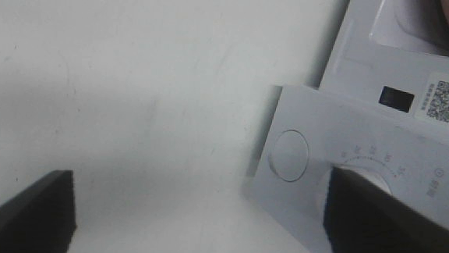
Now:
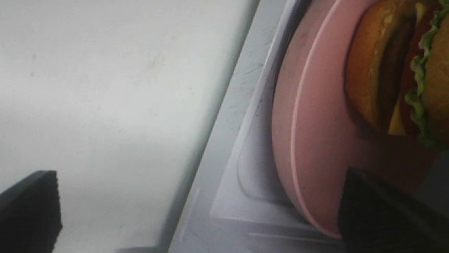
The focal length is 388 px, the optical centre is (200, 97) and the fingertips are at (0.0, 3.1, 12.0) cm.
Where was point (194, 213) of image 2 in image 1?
[350, 40]
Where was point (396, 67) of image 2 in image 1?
out of view
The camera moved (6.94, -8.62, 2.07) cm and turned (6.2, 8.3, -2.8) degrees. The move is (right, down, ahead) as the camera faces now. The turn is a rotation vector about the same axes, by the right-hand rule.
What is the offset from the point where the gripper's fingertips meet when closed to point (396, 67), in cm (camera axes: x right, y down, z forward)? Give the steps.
Same point in image 1: out of view, so can't triangulate
Depth by eye ≈ 27.8 cm
Right of the camera ≈ 13.9 cm
Down from the camera ≈ -2.1 cm
Offset = (right, down, depth) - fingertips = (13.9, -2.1, 27.8) - (0.0, 3.1, 12.0) = (13.9, -5.2, 15.8) cm
Between the fingers? no
